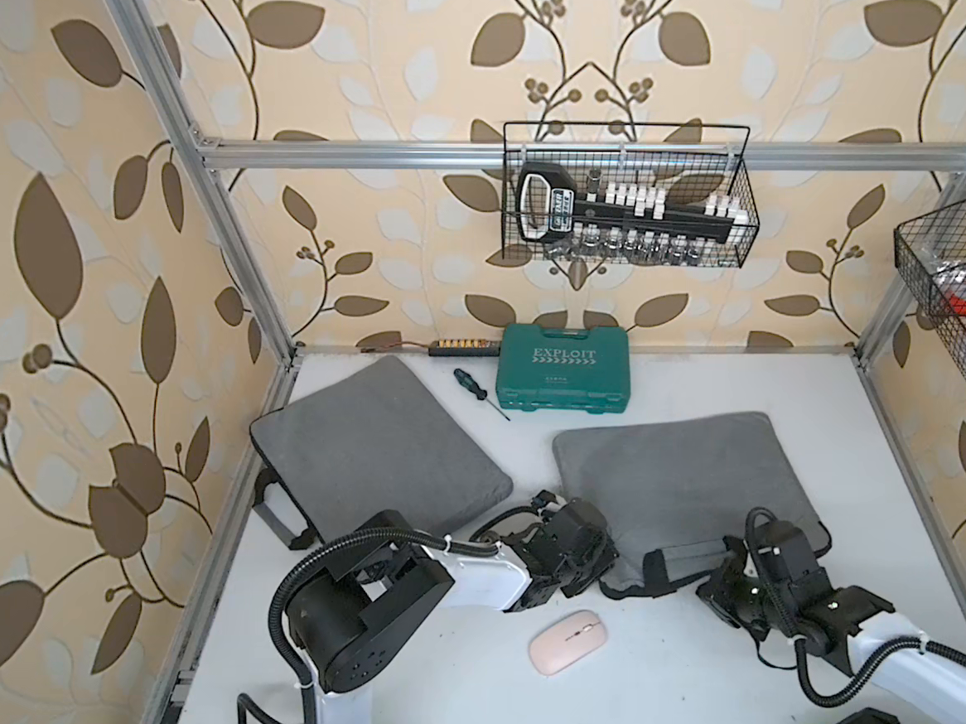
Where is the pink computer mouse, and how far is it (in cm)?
(567, 637), 85.2 cm
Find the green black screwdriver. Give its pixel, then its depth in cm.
(461, 374), 117.5 cm
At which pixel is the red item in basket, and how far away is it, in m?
(960, 307), 0.840 m
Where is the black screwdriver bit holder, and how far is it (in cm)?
(440, 345), 122.4 cm
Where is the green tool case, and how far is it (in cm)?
(543, 369), 115.2 cm
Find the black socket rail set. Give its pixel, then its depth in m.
(546, 200), 0.860 m
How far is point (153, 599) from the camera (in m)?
0.871
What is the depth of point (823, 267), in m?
1.119
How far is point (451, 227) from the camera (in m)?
1.049
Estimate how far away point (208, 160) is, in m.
0.937
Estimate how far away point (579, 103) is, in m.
0.894
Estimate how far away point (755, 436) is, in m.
1.082
